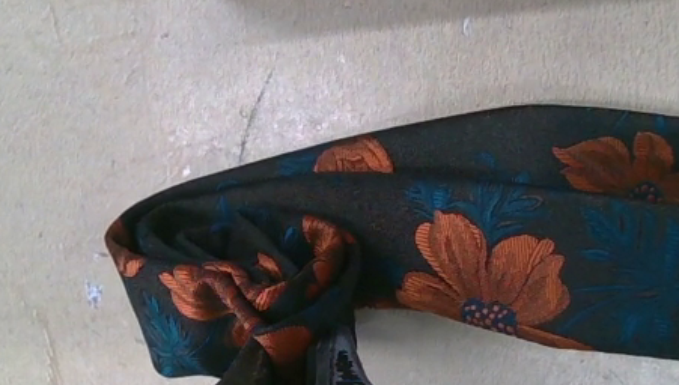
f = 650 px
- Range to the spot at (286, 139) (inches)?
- Approximately 7.1 inches
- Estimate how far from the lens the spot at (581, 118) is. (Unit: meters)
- Approximately 0.152 meters
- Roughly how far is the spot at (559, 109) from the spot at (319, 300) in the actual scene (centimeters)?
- Approximately 7.3 centimeters
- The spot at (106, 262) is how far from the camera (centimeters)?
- Approximately 20.2 centimeters
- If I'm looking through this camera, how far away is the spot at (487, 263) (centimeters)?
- Approximately 15.0 centimeters
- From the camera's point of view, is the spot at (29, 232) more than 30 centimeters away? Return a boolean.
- False
